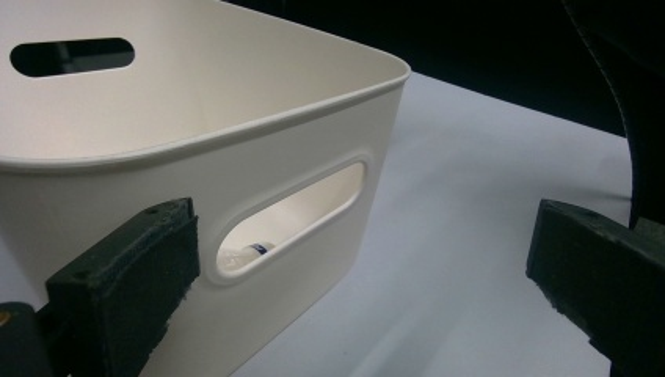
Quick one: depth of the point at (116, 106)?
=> About 0.300 m.
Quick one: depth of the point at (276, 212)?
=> About 0.290 m.
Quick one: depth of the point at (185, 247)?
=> About 0.078 m.
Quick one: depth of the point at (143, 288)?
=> About 0.062 m.
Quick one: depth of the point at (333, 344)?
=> About 0.205 m.
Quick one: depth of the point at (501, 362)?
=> About 0.207 m.
